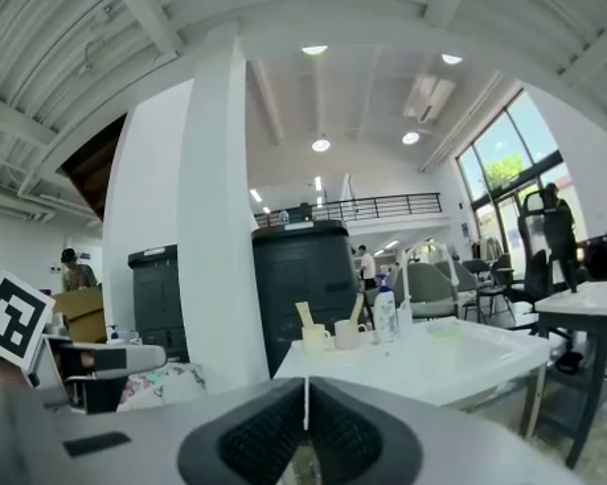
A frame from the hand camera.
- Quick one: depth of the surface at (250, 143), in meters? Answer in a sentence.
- The distance from the camera to the surface at (250, 143) is 5.8m.
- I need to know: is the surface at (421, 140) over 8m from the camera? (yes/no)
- no
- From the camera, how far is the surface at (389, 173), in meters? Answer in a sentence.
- Looking through the camera, the surface at (389, 173) is about 6.0m away.
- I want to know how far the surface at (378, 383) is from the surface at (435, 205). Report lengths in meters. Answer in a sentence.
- The 3D distance between the surface at (378, 383) and the surface at (435, 205) comes to 7.0m.
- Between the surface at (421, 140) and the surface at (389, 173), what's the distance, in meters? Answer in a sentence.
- Taking depth into account, the surface at (421, 140) and the surface at (389, 173) are 1.5m apart.
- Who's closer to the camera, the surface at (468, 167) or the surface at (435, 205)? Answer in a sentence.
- Of the surface at (468, 167) and the surface at (435, 205), the one in front from the camera's view is the surface at (468, 167).
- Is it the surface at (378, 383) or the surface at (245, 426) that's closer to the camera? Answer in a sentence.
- Between the surface at (378, 383) and the surface at (245, 426), the one closer to the camera is the surface at (245, 426).
